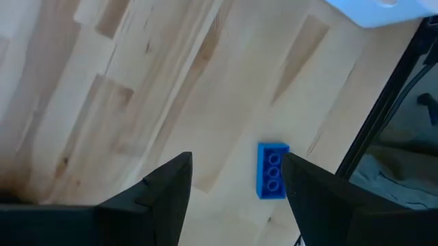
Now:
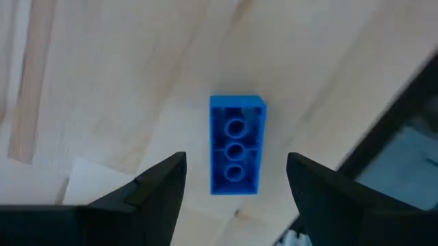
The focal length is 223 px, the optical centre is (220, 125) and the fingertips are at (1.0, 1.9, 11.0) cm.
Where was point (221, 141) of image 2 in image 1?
[266, 168]
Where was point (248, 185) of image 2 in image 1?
[280, 193]
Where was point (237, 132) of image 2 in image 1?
[275, 161]
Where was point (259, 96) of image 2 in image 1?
[285, 142]
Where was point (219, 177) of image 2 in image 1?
[264, 189]
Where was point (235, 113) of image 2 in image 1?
[275, 150]
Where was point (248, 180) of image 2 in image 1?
[281, 190]
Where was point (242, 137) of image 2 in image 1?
[277, 163]
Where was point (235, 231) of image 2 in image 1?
[268, 235]
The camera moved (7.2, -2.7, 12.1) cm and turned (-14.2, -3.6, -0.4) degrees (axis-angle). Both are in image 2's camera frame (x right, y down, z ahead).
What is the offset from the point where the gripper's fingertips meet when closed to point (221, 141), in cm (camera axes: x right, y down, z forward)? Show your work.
In image 1: (266, 168)
Lens distortion: small
Without the rotation = (266, 168) rotated by (14.2, 3.6, 0.4) degrees = (280, 113)
Disparity in x = 280 - 221 = 59 px
Pixels from centre = 280 - 220 = 60 px
Depth = (focal length * move right - pixels from centre * move ahead) / disparity = (223 * 7.2 - 60 * 12.1) / 59 = (1605.6 - 726) / 59 = 879.6 / 59 = 14.9 cm
Right of the camera = (x - centre x) * depth / focal length = (221 - 220) * 14.9 / 223 = 0.1 cm
Down from the camera = (y - centre y) * depth / focal length = (141 - 125) * 14.9 / 223 = 1.1 cm
From the fingertips = (right, down, depth) - fingertips = (0.1, 1.1, 14.9) - (1.0, 1.9, 11.0) = (-0.9, -0.8, 3.9) cm
If I closed now, would that point be between the fingertips? no
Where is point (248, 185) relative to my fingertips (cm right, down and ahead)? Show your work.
In image 1: (280, 193)
Lens distortion: small
Without the rotation = (280, 193) rotated by (14.2, 3.6, 0.4) degrees = (292, 137)
Disparity in y = 137 - 185 = -48 px
Pixels from centre = 137 - 125 = 12 px
Depth = (focal length * move down - pixels from centre * move ahead) / disparity = (223 * (-2.7) - 12 * 12.1) / (-48) = (-602.1 - 145.2) / (-48) = -747.3 / (-48) = 15.6 cm
Right of the camera = (x - centre x) * depth / focal length = (248 - 220) * 15.6 / 223 = 2.0 cm
Down from the camera = (y - centre y) * depth / focal length = (185 - 125) * 15.6 / 223 = 4.2 cm
From the fingertips = (right, down, depth) - fingertips = (2.0, 4.2, 15.6) - (1.0, 1.9, 11.0) = (1.0, 2.3, 4.6) cm
If I closed now, would that point be between the fingertips? no
